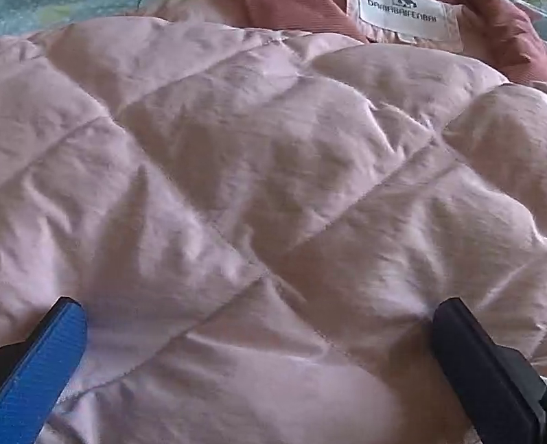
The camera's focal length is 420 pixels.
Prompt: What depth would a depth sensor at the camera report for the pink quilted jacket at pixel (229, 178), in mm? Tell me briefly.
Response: Measured from the camera, the pink quilted jacket at pixel (229, 178) is 115mm away.

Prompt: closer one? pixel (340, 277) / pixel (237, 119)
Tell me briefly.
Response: Looking at pixel (340, 277) and pixel (237, 119), what sits nearer the lens is pixel (340, 277).

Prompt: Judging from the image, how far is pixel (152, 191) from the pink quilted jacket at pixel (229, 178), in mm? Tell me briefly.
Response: A string stretched from pixel (152, 191) to the pink quilted jacket at pixel (229, 178) would measure 21mm.

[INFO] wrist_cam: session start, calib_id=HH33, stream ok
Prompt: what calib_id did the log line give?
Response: HH33

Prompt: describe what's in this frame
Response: A pink quilted jacket with a darker ribbed collar and a white neck label lies spread out, with a blue gripper finger at lower left and a black one at lower right.

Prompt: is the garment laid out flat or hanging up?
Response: laid out flat

